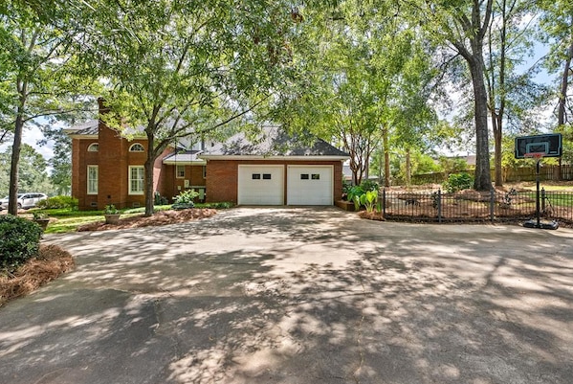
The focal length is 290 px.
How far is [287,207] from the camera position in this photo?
15.4 metres

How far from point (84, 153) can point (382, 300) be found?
1959 cm

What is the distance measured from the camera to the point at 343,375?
222 centimetres

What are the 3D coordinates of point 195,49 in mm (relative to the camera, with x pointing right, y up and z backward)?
(-1660, 2608, -5267)

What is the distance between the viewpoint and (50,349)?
8.50ft

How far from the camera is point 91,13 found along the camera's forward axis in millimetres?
4280

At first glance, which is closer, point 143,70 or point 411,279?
point 411,279

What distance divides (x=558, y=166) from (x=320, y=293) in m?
26.3

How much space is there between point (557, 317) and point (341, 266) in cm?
273

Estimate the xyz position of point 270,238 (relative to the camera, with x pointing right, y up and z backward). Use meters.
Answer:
(-0.42, -1.21, -7.49)

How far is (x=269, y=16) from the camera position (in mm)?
5260

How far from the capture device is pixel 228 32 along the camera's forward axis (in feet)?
16.2

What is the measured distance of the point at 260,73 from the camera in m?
5.17

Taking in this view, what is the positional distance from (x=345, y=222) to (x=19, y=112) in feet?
43.3

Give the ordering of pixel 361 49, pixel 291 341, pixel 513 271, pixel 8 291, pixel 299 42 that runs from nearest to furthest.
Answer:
pixel 291 341
pixel 8 291
pixel 513 271
pixel 299 42
pixel 361 49

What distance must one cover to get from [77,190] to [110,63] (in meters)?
17.2

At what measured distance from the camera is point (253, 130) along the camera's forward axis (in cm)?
1198

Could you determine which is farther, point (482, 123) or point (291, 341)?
point (482, 123)

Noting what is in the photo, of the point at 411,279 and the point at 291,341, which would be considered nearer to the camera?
the point at 291,341

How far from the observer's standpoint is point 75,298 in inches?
147

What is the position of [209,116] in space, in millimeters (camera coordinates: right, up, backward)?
(-3113, 3044, -11616)

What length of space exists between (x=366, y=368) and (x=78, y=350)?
2.48 m

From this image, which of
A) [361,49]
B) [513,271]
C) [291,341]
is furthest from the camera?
[361,49]
